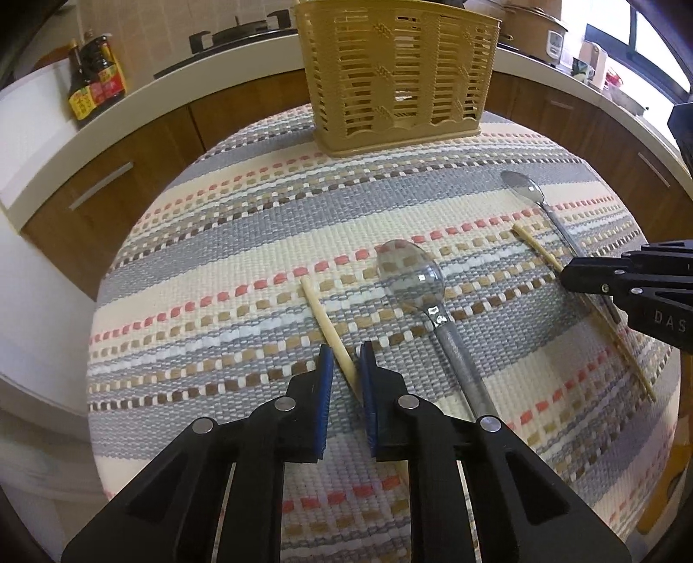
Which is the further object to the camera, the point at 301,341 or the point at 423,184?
the point at 423,184

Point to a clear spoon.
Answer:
(412, 277)

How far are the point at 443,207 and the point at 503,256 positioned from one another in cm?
5.6

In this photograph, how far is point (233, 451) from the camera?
65 mm

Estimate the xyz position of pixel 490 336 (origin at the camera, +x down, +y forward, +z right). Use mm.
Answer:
(27, 129, 79)

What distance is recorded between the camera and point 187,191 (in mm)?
216

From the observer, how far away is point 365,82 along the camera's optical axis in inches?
6.38

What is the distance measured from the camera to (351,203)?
184 millimetres

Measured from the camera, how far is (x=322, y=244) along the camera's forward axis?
167mm

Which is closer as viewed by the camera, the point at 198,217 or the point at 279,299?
the point at 279,299

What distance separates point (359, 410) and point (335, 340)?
0.123 ft

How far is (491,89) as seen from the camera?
1.128 feet

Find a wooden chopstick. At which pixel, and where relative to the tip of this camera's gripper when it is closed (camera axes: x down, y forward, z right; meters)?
(323, 314), offset (-0.020, 0.010, -0.012)

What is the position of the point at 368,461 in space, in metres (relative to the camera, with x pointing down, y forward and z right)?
(0.080, 0.104, 0.010)

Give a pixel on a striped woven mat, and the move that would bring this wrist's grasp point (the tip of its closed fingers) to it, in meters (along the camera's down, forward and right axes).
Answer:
(243,243), offset (-0.065, 0.043, -0.072)

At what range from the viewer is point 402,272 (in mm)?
151

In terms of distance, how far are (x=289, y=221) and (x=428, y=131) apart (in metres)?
0.163

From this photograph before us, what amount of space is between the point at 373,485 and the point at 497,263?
147 mm

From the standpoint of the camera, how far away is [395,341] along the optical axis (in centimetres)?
13.3

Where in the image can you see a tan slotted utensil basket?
[396, 74]

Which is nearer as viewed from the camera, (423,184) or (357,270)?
(357,270)
